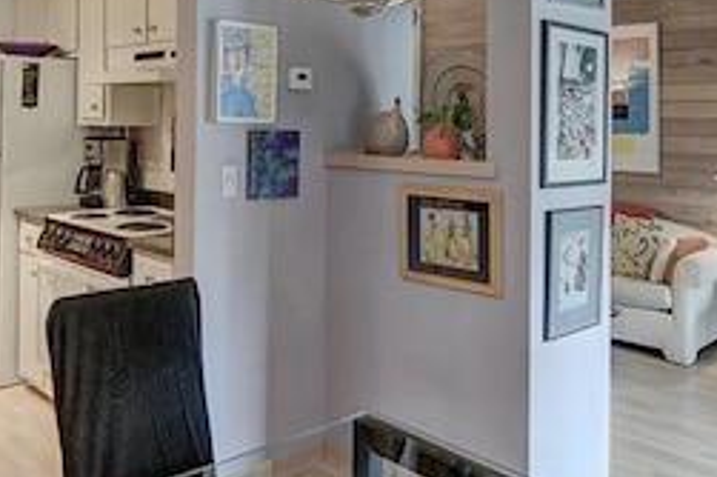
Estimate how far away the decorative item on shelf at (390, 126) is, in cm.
316.5
